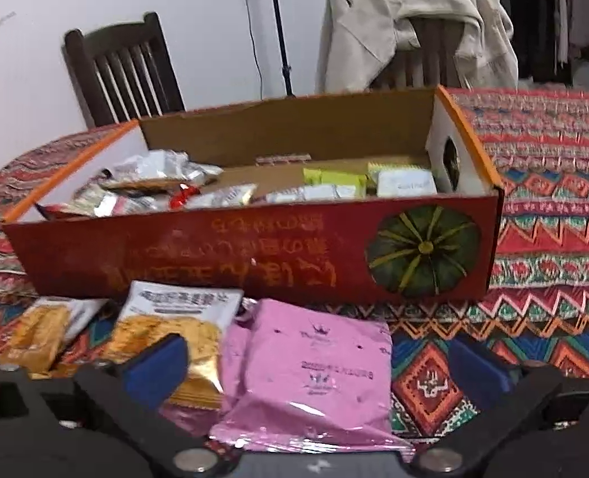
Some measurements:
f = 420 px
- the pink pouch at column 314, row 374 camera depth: 6.3 inches
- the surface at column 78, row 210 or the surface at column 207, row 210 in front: The surface at column 207, row 210
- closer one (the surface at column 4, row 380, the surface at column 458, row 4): The surface at column 4, row 380
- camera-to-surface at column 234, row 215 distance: 8.2 inches
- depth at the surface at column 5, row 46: 25.1 inches
